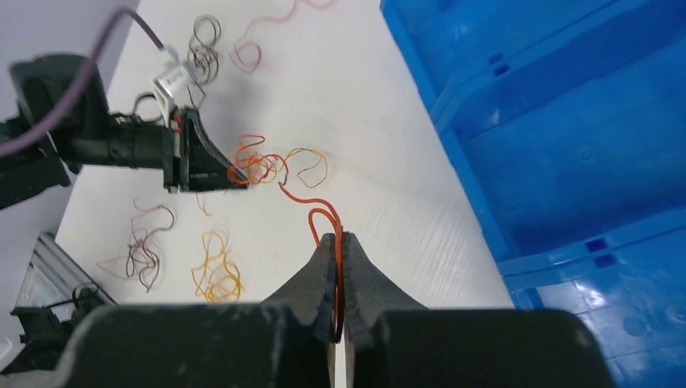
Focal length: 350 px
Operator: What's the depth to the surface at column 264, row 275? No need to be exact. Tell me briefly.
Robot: The surface at column 264, row 275 sits about 0.48 m away.
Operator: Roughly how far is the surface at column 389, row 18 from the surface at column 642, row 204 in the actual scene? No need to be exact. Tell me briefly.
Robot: Straight line: 0.30 m.
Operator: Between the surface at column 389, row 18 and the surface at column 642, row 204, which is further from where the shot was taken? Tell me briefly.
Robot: My answer is the surface at column 389, row 18.
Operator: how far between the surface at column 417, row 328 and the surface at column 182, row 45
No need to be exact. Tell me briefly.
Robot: Around 0.70 m, point to point.
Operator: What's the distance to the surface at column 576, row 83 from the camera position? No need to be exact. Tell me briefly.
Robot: Close to 0.33 m.
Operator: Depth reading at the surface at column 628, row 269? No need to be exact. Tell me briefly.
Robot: Somewhere near 0.30 m.
